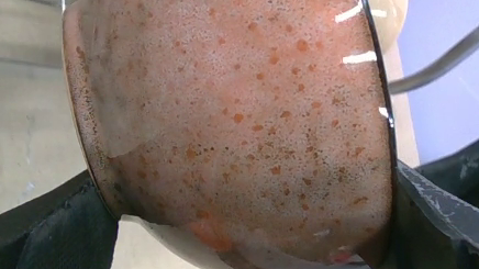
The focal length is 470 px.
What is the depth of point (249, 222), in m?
0.097
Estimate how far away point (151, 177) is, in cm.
10.0
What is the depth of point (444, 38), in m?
0.776
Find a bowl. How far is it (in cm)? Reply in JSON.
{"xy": [235, 55], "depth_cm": 9.2}
